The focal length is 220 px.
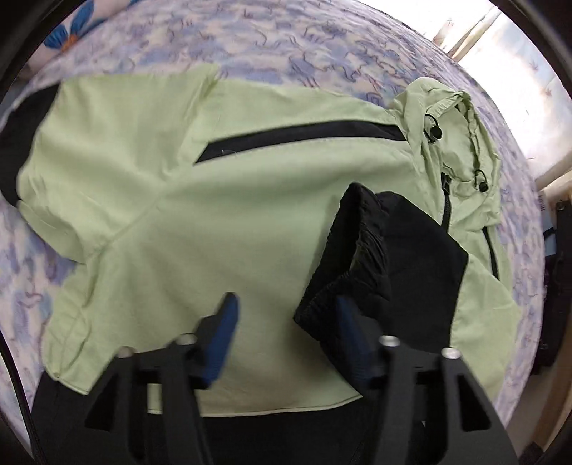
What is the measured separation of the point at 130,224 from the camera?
122mm

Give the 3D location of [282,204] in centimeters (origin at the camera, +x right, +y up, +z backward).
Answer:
(-0.1, 2.7, -15.8)

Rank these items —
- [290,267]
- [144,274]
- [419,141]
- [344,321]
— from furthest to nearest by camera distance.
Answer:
[419,141] > [290,267] > [144,274] > [344,321]

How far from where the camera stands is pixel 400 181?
0.190 metres

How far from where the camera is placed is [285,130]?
17.8 cm

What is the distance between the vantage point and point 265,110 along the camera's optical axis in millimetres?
185

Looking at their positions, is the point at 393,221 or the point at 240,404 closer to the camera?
the point at 240,404

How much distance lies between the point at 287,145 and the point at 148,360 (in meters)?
0.173

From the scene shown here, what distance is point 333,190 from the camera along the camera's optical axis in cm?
17.0

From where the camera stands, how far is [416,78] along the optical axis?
0.287 metres

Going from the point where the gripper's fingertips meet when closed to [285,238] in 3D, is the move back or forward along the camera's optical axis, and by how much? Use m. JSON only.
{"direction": "forward", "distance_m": 0.025}

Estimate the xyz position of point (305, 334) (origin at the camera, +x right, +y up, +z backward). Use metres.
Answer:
(0.015, -0.064, -0.144)

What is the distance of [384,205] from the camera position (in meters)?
0.156

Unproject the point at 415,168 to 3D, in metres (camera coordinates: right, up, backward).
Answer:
(0.141, 0.080, -0.198)

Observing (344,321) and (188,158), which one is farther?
(188,158)

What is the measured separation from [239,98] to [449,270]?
27.8 centimetres

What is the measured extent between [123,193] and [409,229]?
9.13 inches

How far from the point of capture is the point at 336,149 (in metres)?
0.176

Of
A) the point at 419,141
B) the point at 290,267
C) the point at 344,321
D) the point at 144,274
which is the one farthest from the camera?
the point at 419,141

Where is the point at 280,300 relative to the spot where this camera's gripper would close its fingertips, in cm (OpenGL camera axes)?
(-0.2, -0.5, -1.5)

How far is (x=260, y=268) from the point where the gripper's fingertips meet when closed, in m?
0.028

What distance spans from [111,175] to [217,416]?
0.643 ft

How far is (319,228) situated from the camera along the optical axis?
0.540 feet

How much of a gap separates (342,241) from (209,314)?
9.8 centimetres

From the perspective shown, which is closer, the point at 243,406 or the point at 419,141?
the point at 243,406

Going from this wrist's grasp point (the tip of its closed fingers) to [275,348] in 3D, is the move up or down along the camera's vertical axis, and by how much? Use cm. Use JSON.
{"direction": "down", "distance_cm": 3.6}

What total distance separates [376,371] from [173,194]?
0.153 m
